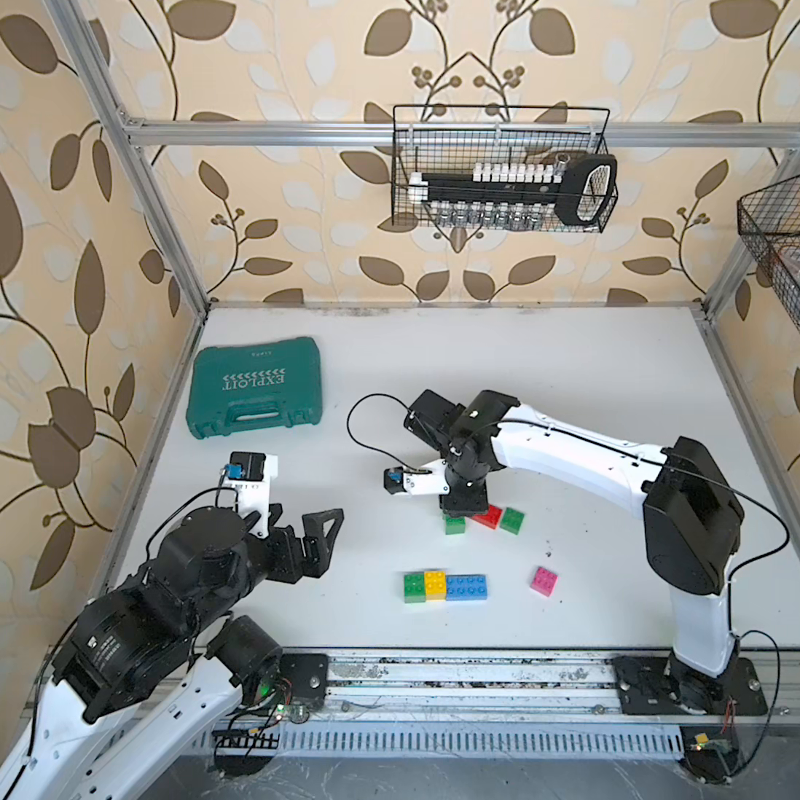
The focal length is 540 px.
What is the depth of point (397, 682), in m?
0.772
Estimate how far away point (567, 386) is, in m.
1.094
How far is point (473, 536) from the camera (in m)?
0.899
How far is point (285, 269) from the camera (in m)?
1.191
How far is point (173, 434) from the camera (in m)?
1.028
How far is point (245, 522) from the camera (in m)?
0.498
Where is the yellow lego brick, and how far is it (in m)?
(436, 581), 0.816 m
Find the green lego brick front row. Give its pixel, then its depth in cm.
(414, 584), 81.4 cm
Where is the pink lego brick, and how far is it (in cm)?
(543, 581), 83.0 cm
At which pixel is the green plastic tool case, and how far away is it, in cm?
(278, 384), 103.2 cm
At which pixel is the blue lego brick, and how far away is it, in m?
(457, 586), 0.830 m
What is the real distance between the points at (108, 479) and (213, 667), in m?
0.400
